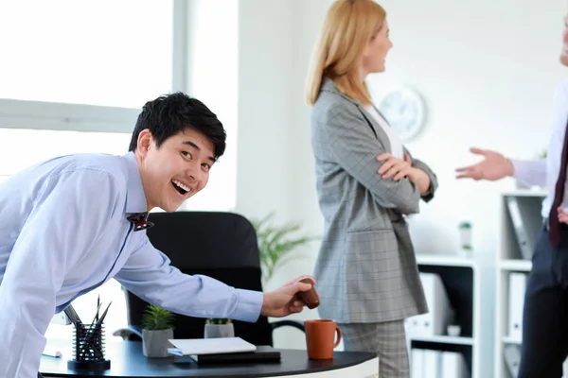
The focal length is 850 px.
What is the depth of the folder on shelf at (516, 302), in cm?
397.1
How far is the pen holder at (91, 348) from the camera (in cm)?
192.5
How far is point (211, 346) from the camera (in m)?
2.068
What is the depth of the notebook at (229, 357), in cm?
199.6
